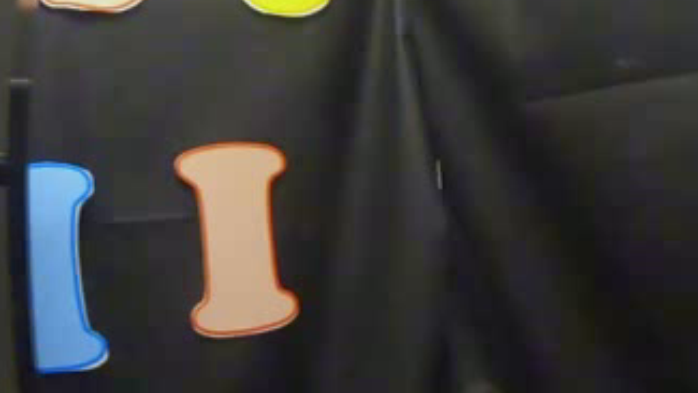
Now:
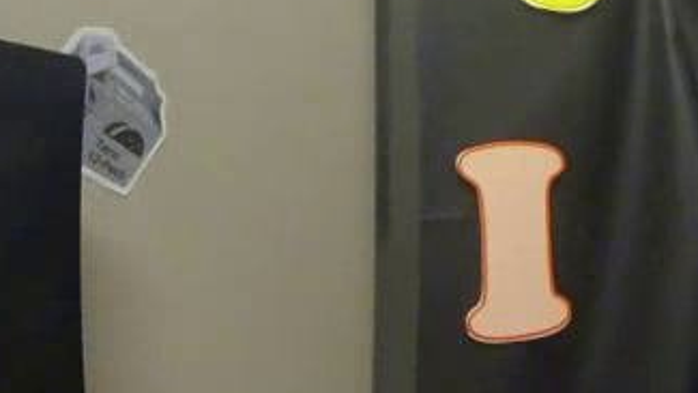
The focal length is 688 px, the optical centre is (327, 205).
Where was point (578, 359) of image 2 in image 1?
[315, 352]
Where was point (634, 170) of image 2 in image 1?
[363, 169]
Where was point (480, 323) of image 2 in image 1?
[204, 318]
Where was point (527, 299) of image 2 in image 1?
[252, 295]
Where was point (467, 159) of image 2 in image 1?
[185, 162]
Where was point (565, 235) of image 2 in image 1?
[289, 233]
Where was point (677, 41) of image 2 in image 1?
[408, 43]
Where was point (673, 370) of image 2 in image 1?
[408, 360]
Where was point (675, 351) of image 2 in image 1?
[409, 341]
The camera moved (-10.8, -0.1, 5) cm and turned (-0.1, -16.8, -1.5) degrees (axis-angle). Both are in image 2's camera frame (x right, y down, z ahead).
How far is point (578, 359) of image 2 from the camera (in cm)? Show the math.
In image 1: (315, 352)
Lens distortion: too large to triangulate
Depth by eye ≈ 95.3 cm
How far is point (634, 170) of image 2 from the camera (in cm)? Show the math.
In image 1: (363, 169)
Lens distortion: too large to triangulate
Depth by eye ≈ 98.0 cm
